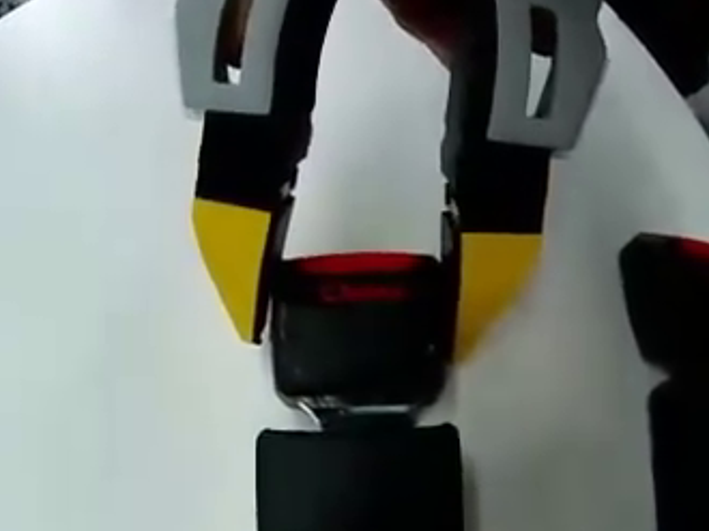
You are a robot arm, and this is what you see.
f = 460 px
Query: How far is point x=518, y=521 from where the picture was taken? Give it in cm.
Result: About 11.2 cm.
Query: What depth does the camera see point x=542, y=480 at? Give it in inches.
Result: Depth: 4.6 in.
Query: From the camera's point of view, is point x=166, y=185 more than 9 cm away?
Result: Yes
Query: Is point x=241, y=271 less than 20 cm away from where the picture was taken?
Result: Yes
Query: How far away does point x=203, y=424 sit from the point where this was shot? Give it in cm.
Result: Approximately 13.3 cm.
